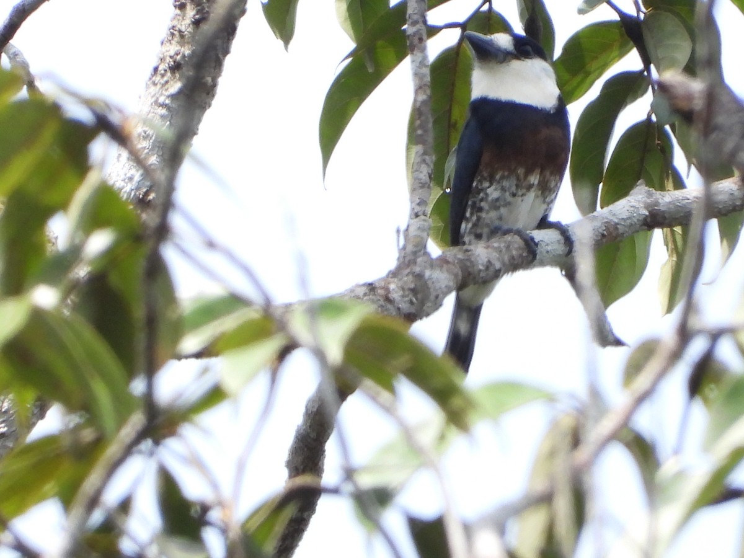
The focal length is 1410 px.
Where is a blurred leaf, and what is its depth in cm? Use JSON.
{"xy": [446, 105], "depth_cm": 79.4}
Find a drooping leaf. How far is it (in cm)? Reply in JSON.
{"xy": [356, 88], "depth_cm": 75.4}
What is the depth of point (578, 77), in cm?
78.9
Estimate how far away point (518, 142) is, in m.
0.872
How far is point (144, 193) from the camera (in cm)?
60.2
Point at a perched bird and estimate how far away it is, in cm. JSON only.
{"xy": [504, 159], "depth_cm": 86.9}
